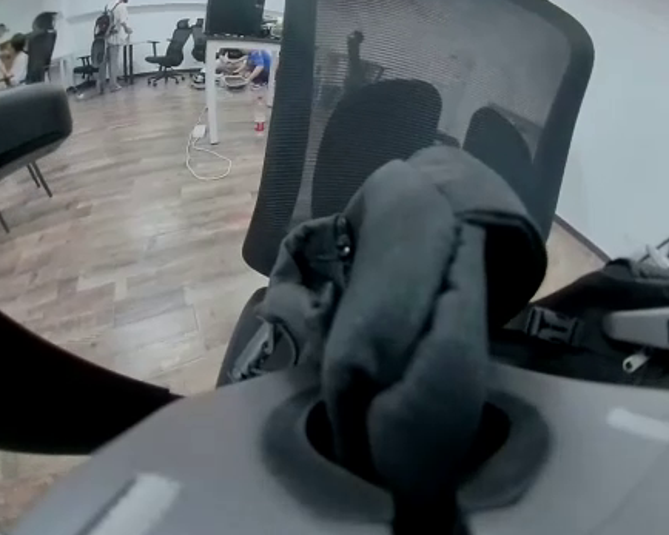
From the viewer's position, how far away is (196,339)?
70.5 centimetres

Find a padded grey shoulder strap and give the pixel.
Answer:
[418,287]

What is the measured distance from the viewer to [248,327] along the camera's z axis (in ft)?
0.983

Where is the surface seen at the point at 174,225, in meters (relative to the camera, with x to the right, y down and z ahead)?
(-0.730, -0.164, 0.995)

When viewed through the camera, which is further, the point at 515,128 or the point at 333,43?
the point at 515,128

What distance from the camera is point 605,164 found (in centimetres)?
100.4

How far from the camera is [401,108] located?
0.224 metres

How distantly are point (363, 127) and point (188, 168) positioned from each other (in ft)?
4.905

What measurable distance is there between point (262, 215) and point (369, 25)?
261 mm

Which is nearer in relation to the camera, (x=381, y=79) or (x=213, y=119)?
(x=381, y=79)

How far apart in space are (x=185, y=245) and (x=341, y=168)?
0.924 meters

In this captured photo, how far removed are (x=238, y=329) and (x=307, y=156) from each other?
0.228 m

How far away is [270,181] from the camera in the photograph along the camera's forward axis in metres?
0.255

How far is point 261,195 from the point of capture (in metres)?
0.261

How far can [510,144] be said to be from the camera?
23.1cm

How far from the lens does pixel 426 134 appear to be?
0.236 metres

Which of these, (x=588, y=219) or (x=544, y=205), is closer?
(x=544, y=205)

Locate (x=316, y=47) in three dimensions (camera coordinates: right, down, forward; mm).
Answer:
(-35, -243, 197)
